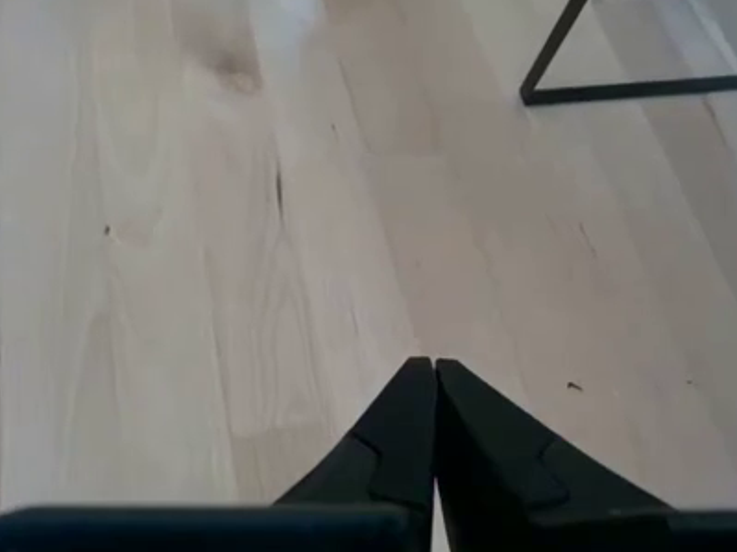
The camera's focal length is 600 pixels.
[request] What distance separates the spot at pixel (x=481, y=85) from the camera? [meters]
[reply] Approx. 0.374 m.
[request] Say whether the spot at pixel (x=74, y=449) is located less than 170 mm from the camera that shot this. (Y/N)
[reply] N.
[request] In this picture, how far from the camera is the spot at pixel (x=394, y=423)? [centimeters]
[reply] Approx. 7.8 cm.
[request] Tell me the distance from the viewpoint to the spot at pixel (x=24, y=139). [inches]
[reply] Approx. 12.5 in.
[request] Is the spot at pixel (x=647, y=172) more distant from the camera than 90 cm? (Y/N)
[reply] N.
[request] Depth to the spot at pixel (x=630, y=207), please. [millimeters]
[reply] Approx. 351 mm.
